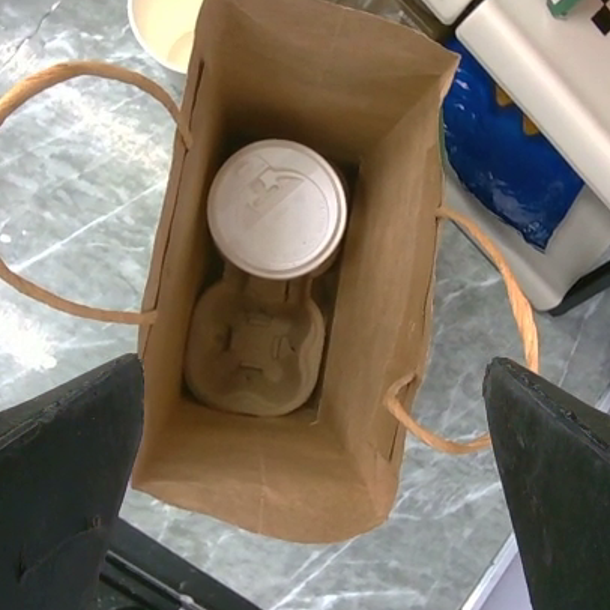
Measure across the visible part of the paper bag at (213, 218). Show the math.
True size ≈ 20.9 cm
Edge pixels: (197, 23), (239, 524)
Size in the image = sqrt((239 - 197)^2 + (524 - 23)^2) = 503 px
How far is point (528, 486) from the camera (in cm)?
11.6
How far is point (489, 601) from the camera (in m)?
0.568
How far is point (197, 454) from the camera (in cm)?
30.0
